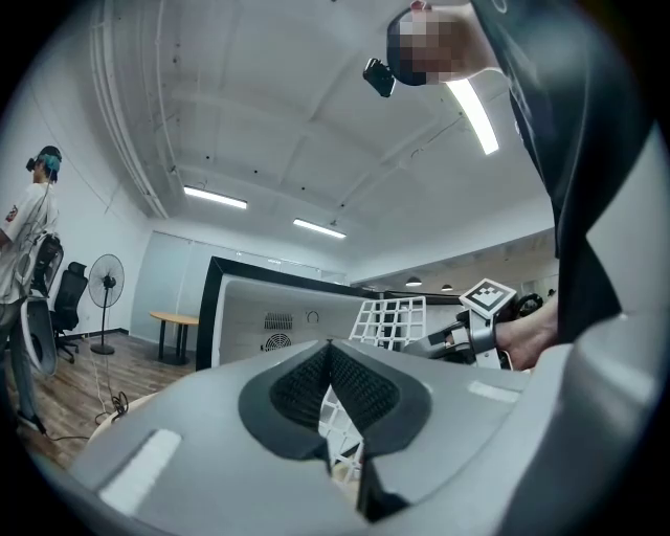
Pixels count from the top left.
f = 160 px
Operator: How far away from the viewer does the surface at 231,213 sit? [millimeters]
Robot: Approximately 4019mm.
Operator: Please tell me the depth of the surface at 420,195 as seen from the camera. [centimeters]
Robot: Approximately 332.0cm.
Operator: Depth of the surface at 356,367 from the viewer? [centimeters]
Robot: Approximately 8.0cm.
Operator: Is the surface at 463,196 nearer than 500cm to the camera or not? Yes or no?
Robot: Yes.
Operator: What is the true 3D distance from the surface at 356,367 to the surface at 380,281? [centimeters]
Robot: Approximately 553.0cm.
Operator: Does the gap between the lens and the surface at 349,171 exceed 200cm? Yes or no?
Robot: Yes.
